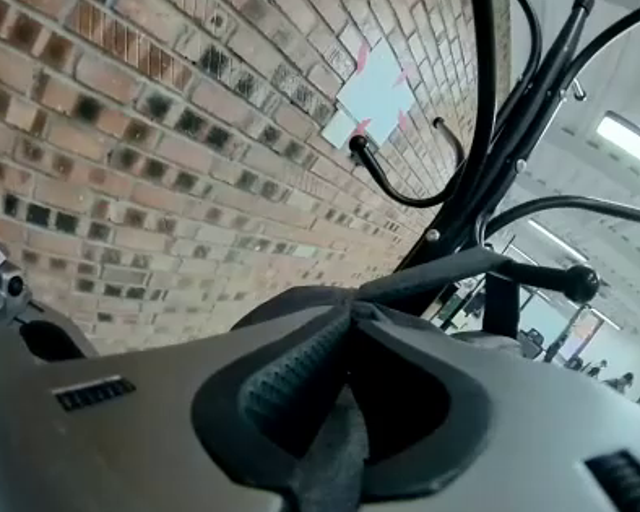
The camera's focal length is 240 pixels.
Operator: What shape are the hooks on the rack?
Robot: Curved, with rounded ends
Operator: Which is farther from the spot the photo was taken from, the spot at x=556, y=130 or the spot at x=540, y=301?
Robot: spot at x=540, y=301
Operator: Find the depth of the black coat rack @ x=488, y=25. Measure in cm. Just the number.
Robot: 8.5
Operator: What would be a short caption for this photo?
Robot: Coat rack beside a brick wall
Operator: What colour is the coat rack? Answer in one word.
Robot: Black
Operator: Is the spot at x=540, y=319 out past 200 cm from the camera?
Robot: Yes.
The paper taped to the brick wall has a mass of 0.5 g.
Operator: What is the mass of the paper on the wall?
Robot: 0.5 g
